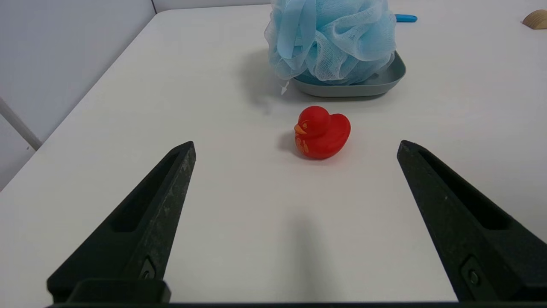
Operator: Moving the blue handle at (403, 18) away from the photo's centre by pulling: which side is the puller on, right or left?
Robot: right
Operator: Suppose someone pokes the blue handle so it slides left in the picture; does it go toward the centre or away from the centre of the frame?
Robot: toward the centre
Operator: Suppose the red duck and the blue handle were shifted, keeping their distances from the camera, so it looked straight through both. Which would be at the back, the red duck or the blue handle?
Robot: the blue handle
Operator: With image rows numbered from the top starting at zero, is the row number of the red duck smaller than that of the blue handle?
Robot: no
